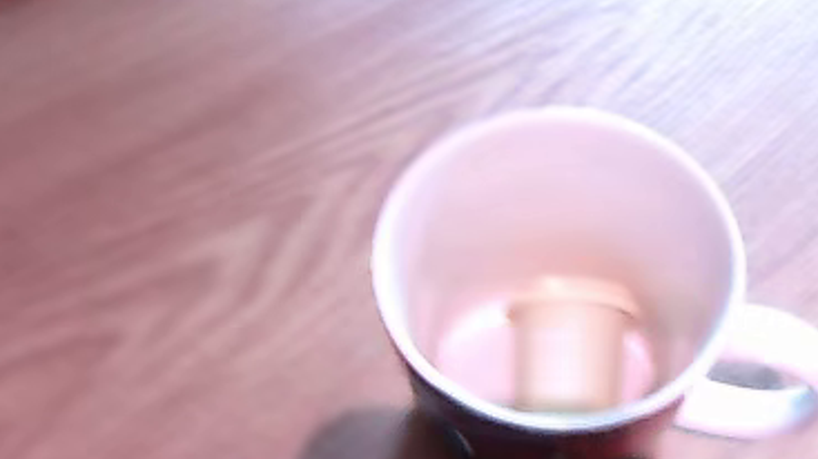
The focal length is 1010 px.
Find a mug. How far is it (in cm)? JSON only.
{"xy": [567, 192], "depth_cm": 26.1}
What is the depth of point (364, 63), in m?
0.35
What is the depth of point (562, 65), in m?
0.35
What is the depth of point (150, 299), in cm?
30.4
